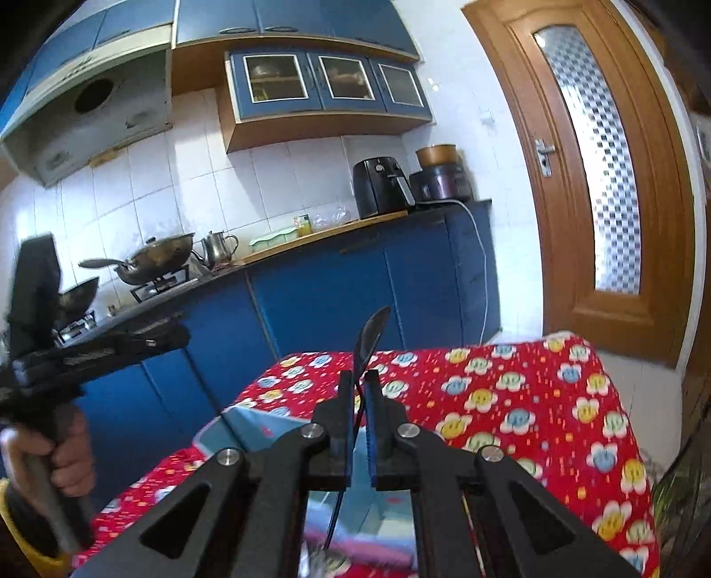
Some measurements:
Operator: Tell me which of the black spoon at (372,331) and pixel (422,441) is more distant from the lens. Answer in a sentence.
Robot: Between pixel (422,441) and the black spoon at (372,331), the one that lies farther from the camera is the black spoon at (372,331).
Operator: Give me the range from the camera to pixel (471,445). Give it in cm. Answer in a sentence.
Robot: Seen from the camera, pixel (471,445) lies at a depth of 23.6 cm.
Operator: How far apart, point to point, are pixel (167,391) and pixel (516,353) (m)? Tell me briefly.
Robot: The 3D distance between pixel (167,391) and pixel (516,353) comes to 0.835 m.
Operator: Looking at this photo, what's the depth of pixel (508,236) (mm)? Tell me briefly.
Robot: Looking through the camera, pixel (508,236) is about 1269 mm away.
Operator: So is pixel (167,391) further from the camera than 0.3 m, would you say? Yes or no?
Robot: Yes
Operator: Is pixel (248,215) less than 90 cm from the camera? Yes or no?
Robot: No
